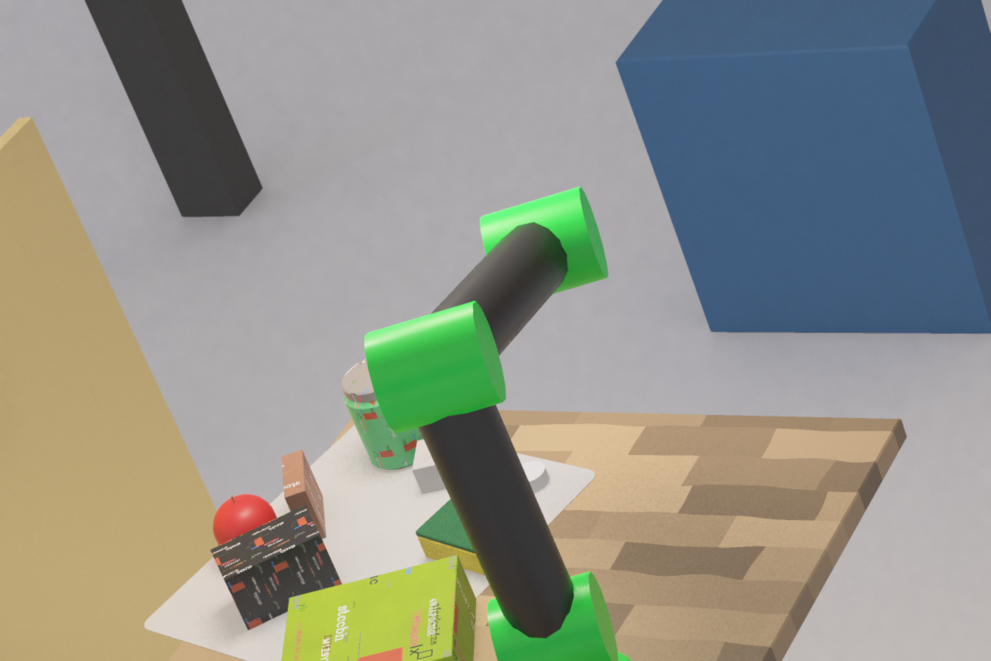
Which object, point (x=135, y=518) or point (x=667, y=90), has more distance to the camera?
Point (x=667, y=90)
Give the depth of the box located at (x=275, y=566) relative to the camera.
~11.6 feet
If I drew a straight line from the box located at (x=275, y=566) to point (x=667, y=90), how long would it be?
~5.1 feet
For point (x=543, y=549) and point (x=415, y=143), whose distance to the camera is larger?
Point (x=415, y=143)
How far away from the viewer does point (x=300, y=650) sit?
~11.1 feet
Find the distance between point (x=114, y=612) and point (x=300, y=650).
~2.2 feet
Find the depth of point (x=614, y=642).
~10.5 feet
Work out how far point (x=114, y=612) is from the camera's viewpoint.
~13.1 feet
